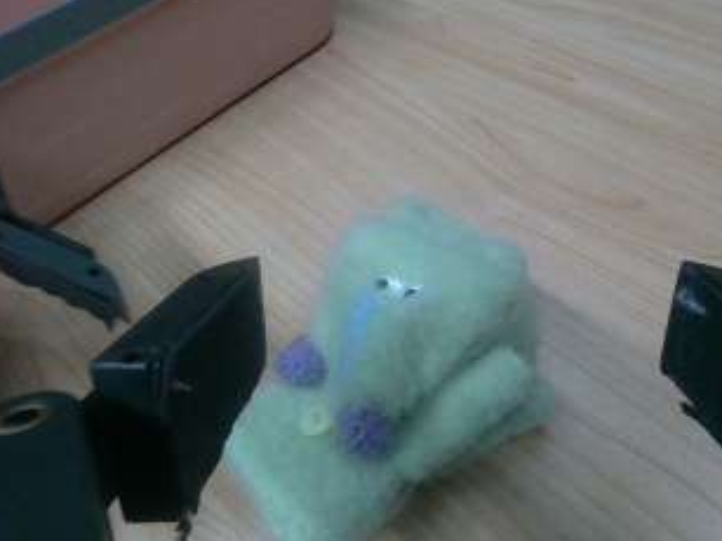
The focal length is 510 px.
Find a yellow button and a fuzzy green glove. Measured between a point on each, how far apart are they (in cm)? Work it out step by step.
Yellow button: at (316, 422), depth ≈ 15.7 cm
Fuzzy green glove: at (405, 386), depth ≈ 14.8 cm
Gap across the image ≈ 3.0 cm
Depth gap = 15.7 - 14.8 = 0.9 cm
Total distance = √(gap across the image² + depth gap²) = √(3.0² + 0.9²) = 3.1 cm
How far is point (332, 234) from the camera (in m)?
0.239
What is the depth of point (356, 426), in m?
0.146
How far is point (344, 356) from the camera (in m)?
0.155
